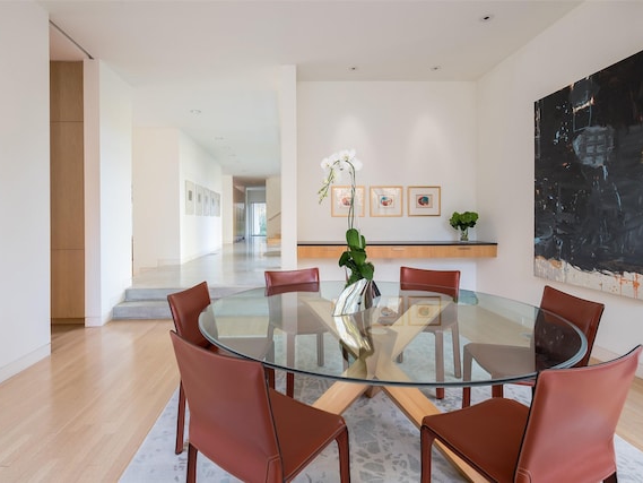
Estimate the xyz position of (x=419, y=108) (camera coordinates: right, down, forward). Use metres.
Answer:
(1.34, -1.82, 5.15)

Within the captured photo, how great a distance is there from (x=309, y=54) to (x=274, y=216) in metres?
11.5

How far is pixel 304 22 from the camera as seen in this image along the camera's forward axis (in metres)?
3.52

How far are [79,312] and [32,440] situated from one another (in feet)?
8.74

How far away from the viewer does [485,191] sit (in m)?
4.98

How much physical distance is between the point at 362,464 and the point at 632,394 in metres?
2.11

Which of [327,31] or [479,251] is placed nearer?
[327,31]

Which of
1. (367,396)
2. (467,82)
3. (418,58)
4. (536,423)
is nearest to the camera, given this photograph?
(536,423)

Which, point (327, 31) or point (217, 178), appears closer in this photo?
point (327, 31)

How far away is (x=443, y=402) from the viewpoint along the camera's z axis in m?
2.46

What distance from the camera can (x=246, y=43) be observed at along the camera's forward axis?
391 centimetres

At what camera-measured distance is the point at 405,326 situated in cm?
182

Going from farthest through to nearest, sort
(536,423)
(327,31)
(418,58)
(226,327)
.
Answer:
(418,58)
(327,31)
(226,327)
(536,423)

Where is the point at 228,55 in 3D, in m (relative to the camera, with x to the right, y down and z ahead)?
(-1.05, -2.09, 4.19)

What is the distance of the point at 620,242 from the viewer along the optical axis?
9.59 feet

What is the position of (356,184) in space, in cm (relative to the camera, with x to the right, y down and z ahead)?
(47, -76, 506)

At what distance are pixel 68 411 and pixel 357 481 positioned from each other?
1.90 meters

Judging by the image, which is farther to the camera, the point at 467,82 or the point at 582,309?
the point at 467,82

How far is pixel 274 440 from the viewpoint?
105 cm

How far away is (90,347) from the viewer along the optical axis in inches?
141

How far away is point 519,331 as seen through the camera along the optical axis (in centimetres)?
177

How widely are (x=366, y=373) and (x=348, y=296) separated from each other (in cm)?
82

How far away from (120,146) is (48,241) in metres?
1.89
